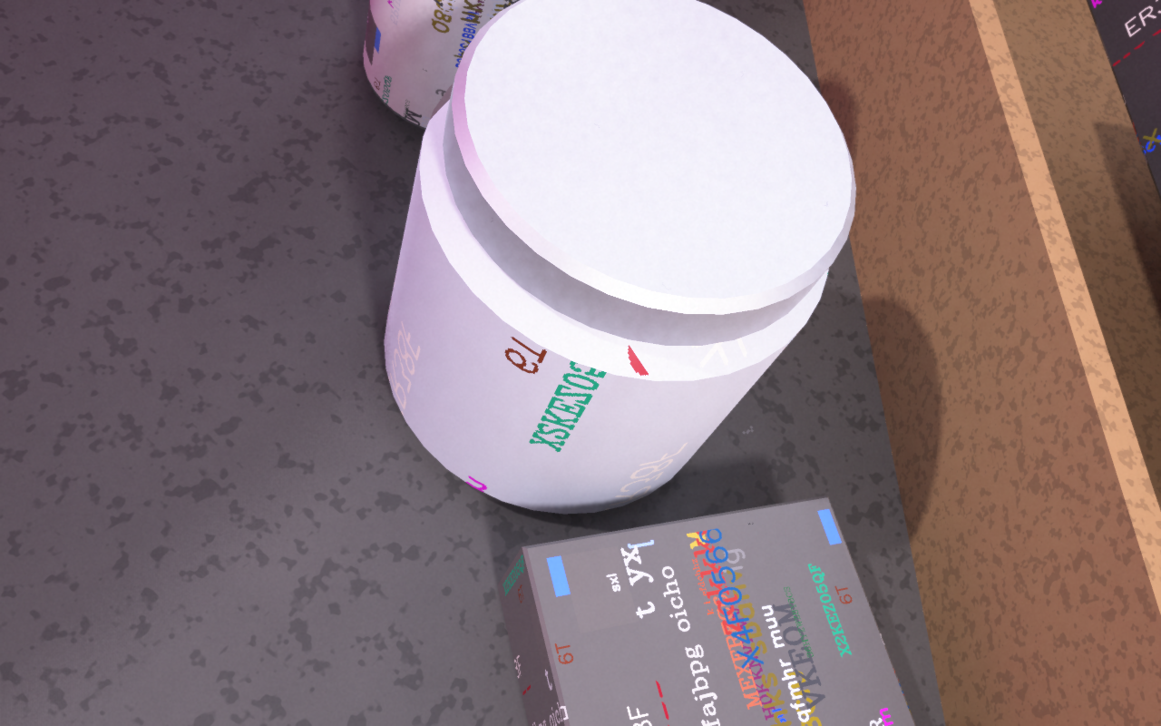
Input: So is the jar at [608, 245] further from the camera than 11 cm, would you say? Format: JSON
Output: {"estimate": true}
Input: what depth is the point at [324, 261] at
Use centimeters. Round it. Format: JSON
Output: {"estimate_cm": 27}
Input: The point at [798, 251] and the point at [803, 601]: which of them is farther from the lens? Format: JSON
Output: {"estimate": "point at [803, 601]"}
